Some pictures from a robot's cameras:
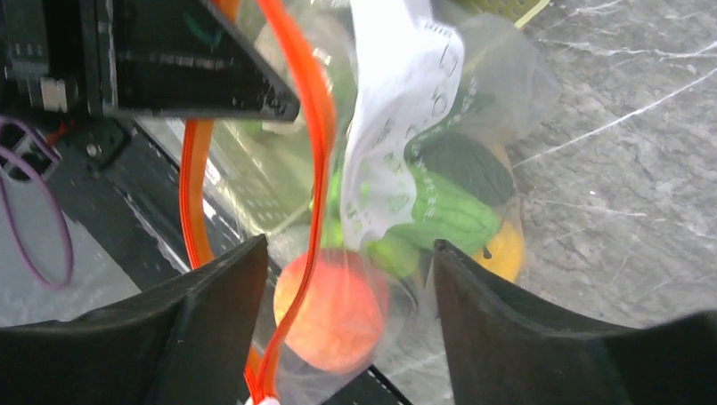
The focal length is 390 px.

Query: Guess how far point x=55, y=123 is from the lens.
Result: 423 millimeters, roughly.
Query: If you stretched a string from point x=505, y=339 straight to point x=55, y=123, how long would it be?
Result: About 516 millimeters.
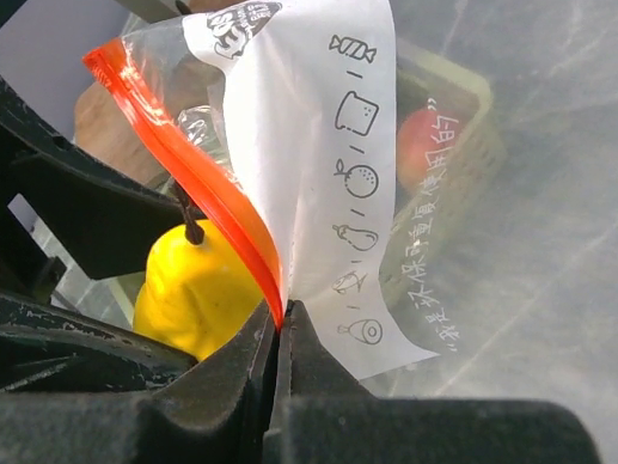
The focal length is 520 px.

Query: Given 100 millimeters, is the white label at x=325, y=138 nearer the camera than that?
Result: Nope.
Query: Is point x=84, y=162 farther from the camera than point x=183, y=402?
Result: Yep.
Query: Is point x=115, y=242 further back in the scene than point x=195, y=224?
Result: Yep.
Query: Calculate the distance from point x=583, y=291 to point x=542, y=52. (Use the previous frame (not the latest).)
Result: About 219 millimeters apart.
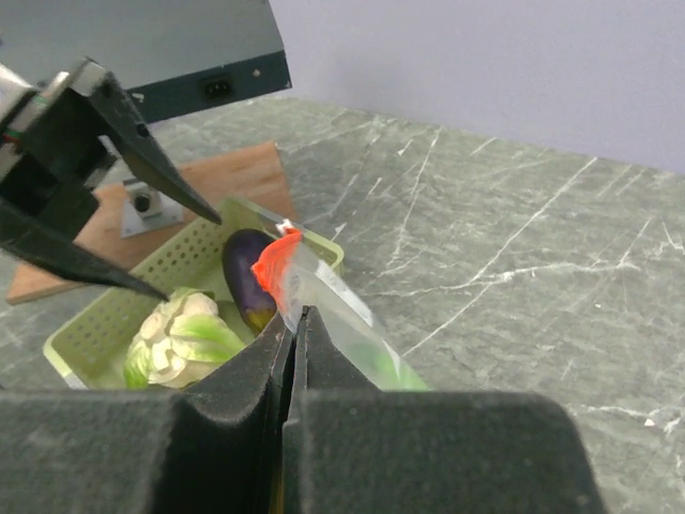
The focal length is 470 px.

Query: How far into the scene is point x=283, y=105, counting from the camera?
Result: I'd say 925 millimeters.
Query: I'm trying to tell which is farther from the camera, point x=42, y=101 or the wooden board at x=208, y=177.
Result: It would be the wooden board at x=208, y=177.
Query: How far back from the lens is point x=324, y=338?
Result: That's 109 millimeters.
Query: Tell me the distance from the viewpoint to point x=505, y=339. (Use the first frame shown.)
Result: 71 millimeters.
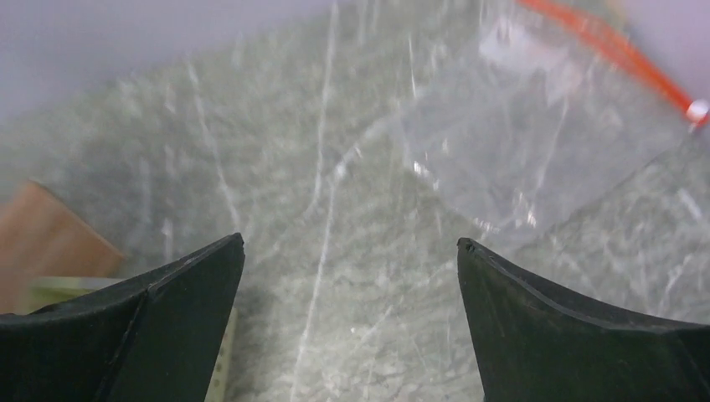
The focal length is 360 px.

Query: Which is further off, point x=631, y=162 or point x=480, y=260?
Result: Point x=631, y=162 is the farther one.
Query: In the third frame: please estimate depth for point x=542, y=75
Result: Roughly 667 millimeters.
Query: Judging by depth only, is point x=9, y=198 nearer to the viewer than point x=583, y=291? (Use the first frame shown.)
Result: Nope.
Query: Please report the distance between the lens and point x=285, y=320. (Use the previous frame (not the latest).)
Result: About 124 millimeters from the camera.
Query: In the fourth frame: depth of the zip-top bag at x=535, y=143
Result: 398 millimeters, roughly.
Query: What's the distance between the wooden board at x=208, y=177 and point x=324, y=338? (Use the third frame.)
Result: 722 millimeters or so.
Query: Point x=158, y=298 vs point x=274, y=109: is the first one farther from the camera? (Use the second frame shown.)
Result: Yep.
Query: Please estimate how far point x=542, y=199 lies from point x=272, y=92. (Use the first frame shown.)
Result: That's roughly 265 millimeters.
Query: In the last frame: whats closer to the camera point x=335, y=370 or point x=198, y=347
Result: I'd say point x=198, y=347.
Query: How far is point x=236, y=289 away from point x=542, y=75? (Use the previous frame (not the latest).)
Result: About 518 millimeters, straight-line.
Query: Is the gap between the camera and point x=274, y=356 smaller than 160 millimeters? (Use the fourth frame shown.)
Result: Nope.
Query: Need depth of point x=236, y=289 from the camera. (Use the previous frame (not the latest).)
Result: Roughly 551 millimeters.
